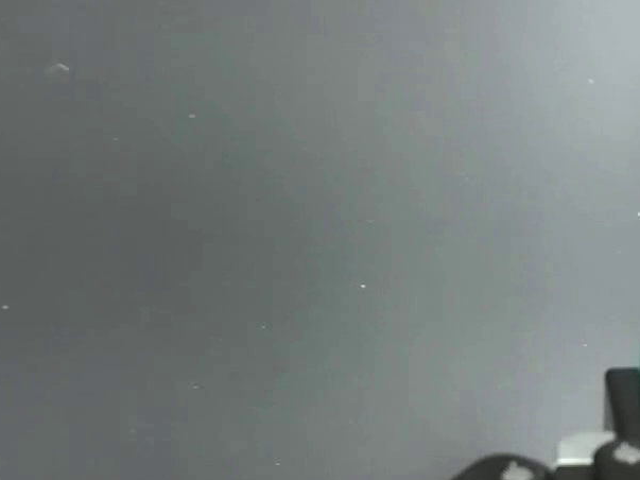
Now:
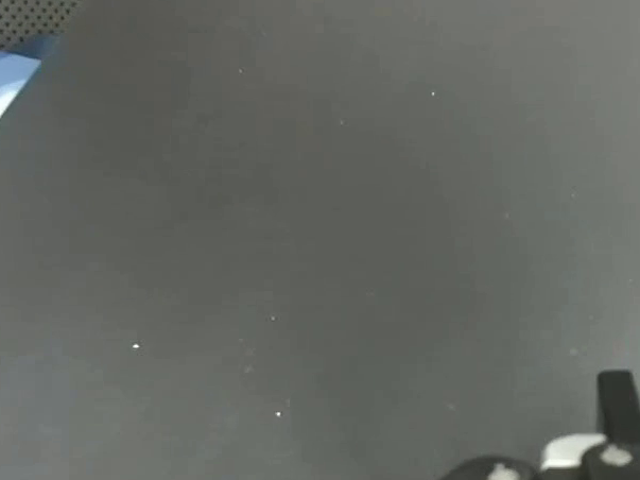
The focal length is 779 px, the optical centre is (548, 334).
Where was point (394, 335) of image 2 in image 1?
out of view
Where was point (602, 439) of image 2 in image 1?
on the gripper
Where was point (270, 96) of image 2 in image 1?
out of view
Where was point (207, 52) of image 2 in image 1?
out of view
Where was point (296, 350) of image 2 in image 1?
out of view
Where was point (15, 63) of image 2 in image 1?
out of view
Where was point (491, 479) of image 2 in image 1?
on the gripper
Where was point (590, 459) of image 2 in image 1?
on the gripper
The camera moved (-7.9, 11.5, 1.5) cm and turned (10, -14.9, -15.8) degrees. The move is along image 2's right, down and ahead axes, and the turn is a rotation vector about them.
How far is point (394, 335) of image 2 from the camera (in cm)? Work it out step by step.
Same point in image 1: out of view, so can't triangulate
Estimated depth ≈ 31.7 cm
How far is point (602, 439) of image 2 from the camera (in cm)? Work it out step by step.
Same point in image 1: it moves with the camera, so can't triangulate
Estimated depth ≈ 13.5 cm
